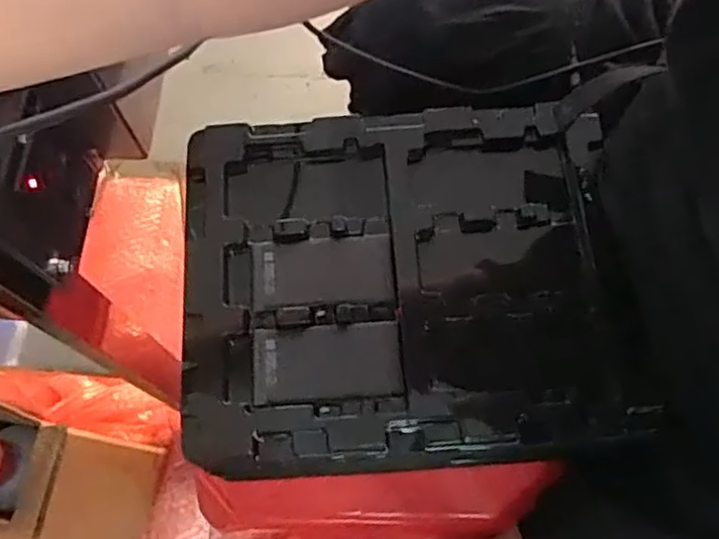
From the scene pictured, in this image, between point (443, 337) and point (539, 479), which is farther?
point (539, 479)

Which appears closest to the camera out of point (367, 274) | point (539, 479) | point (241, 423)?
point (241, 423)

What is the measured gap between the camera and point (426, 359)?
39.5cm

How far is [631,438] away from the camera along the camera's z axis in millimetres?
380

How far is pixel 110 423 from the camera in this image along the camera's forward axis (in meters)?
0.889

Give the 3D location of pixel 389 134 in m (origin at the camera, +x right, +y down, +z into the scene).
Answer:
(0.020, -0.091, 0.454)

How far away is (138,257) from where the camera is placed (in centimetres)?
105.3

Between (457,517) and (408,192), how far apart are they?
0.236 metres

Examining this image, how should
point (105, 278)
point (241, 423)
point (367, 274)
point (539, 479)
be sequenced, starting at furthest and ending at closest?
point (105, 278)
point (539, 479)
point (367, 274)
point (241, 423)

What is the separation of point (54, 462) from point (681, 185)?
51.0cm

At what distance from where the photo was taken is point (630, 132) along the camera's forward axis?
438mm

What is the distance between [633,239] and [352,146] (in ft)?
0.629

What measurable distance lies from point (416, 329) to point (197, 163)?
0.601 ft

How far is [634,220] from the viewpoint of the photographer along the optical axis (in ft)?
1.435

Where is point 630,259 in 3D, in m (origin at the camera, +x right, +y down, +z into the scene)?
(0.172, -0.006, 0.433)

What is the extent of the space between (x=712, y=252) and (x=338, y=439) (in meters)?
0.259

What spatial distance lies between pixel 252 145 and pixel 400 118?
101 millimetres

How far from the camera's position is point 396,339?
399 mm

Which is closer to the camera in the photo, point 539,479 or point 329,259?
point 329,259

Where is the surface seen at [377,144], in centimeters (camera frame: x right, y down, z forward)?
(1.2, -8.3, 45.2)

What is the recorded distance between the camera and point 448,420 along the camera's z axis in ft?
1.249

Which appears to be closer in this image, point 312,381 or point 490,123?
point 312,381

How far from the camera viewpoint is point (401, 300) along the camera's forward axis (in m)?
0.410
